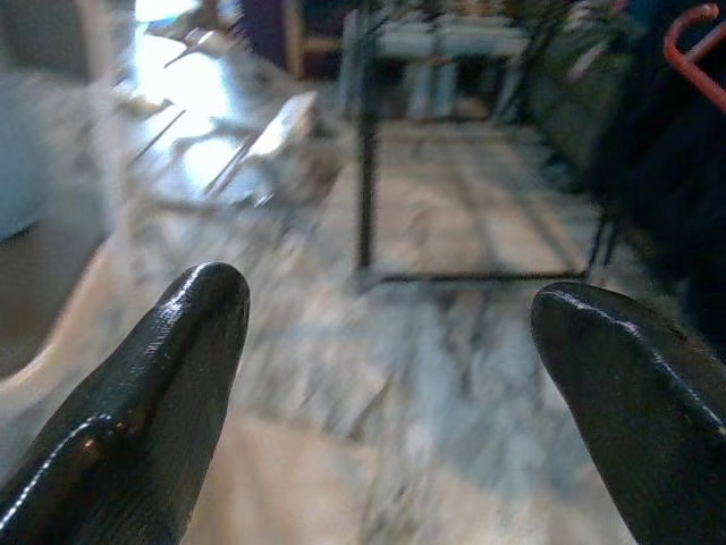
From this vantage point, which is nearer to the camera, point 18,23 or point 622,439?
point 622,439

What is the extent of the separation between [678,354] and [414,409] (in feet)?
2.799

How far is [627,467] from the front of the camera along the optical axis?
0.236ft

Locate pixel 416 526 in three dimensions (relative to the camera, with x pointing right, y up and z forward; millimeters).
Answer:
(80, -411, 749)

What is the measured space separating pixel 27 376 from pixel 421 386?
654 mm

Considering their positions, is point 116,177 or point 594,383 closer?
point 594,383

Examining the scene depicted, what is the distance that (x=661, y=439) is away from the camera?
64 mm

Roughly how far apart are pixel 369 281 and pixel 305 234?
263mm

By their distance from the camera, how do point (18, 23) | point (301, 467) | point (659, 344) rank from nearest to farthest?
point (659, 344) < point (18, 23) < point (301, 467)

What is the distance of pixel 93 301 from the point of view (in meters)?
0.534

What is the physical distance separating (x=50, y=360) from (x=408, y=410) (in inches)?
23.71

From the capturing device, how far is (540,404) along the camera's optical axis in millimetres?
911

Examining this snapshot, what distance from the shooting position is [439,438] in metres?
0.847

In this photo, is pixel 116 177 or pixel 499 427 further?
pixel 499 427

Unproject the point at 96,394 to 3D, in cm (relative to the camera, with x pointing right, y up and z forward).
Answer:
(-3.5, -1.6, 5.9)

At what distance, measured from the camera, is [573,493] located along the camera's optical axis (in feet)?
2.633

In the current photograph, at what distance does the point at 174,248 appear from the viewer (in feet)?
3.657

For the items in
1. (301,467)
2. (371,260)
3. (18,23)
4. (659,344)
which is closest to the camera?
(659,344)

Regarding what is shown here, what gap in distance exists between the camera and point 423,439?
843 mm

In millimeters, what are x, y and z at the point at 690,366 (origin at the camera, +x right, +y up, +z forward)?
(45, -13, 64)

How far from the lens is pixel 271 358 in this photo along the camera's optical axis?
3.043 ft

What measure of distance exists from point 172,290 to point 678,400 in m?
0.081

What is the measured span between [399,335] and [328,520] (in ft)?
1.268
